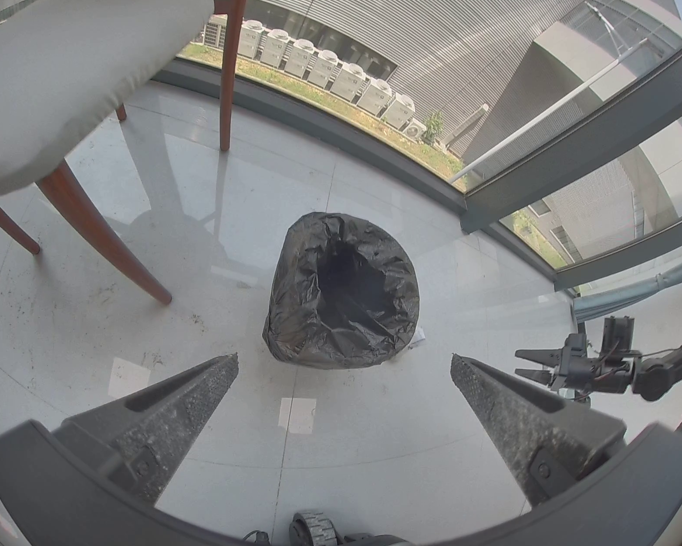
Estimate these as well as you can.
From the camera, how far is pixel (275, 141)? 613mm.
I want the one farther from the camera, pixel (475, 239) or pixel (444, 71). Pixel (475, 239).
Where along the depth axis is pixel (524, 200), counting from the camera? 703mm.
Distance of pixel (365, 326) from camera < 700mm? Yes or no? Yes.
